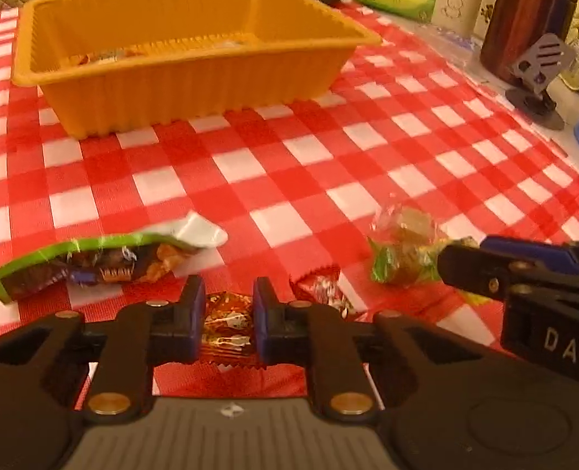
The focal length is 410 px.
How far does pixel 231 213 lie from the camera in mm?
242

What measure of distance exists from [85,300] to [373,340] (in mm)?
150

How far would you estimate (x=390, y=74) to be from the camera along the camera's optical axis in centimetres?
40.2

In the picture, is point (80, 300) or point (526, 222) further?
point (526, 222)

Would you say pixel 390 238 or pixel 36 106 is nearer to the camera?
pixel 390 238

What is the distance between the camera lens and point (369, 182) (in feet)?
0.924

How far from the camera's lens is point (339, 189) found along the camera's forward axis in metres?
0.273

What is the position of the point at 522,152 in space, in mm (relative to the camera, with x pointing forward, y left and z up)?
(350, -229, 71)

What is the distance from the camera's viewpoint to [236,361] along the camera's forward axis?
0.133 m

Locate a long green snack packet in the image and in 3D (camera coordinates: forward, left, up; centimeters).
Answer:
[98, 264], at (17.4, 8.6, -1.5)

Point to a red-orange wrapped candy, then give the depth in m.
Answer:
[228, 322], 0.135 m

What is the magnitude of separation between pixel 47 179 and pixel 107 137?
0.056 m

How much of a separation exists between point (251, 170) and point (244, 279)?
8.7 centimetres

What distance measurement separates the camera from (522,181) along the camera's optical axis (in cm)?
31.7

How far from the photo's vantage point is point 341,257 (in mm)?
233

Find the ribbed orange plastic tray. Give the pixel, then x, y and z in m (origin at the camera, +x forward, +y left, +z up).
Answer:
(186, 78), at (0.256, 0.067, 0.104)

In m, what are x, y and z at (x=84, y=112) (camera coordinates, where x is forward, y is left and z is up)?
(0.239, 0.134, 0.079)

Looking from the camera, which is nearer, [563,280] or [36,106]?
[563,280]

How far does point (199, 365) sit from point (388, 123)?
0.256 m

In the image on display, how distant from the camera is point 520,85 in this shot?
463 mm
